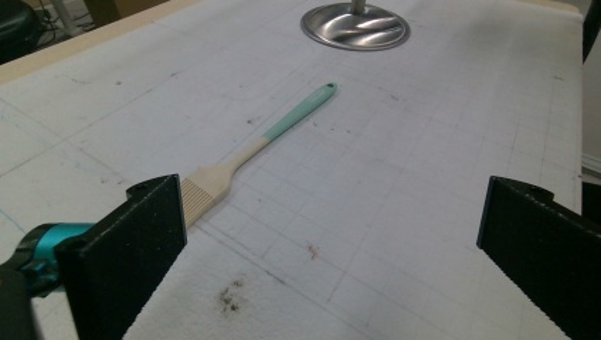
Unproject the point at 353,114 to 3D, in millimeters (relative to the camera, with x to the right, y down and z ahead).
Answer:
(50, -53, 290)

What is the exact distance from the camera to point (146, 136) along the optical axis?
26.3 cm

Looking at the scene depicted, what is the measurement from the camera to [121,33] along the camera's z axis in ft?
1.29

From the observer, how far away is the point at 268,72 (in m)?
0.34

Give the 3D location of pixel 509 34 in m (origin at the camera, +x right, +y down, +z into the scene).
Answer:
(0.284, -0.184, 0.415)

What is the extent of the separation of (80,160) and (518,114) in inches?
15.52

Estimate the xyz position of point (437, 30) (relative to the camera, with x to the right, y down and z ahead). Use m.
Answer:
(0.187, -0.191, 0.419)

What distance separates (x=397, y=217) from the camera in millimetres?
214

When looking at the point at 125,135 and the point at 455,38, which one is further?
the point at 455,38

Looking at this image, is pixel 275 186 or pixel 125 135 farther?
pixel 125 135

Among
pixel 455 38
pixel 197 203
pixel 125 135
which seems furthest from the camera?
pixel 455 38

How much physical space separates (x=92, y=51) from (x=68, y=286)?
1.302 feet

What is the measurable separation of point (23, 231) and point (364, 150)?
249 mm

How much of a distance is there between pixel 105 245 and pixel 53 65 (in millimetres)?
384

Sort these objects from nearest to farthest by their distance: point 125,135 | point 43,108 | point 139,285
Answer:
point 139,285 → point 125,135 → point 43,108

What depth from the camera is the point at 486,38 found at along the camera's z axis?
1.328ft

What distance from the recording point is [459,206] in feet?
0.73

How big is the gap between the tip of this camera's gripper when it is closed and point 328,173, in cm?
12.7

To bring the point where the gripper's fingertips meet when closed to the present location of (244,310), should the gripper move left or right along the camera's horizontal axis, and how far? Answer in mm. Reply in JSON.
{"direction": "left", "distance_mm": 41}

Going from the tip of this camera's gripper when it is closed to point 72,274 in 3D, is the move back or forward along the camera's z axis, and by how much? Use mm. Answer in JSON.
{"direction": "back", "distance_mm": 56}

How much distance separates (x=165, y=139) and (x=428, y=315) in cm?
23.4

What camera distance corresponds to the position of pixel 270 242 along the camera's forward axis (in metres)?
0.20

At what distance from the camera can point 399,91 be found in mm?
318

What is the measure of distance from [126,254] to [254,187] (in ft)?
0.53

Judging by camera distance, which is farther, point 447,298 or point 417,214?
point 417,214

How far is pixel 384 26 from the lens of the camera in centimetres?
41.2

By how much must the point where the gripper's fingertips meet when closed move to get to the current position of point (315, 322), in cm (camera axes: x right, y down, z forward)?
(-0.2, 7.6, 5.4)
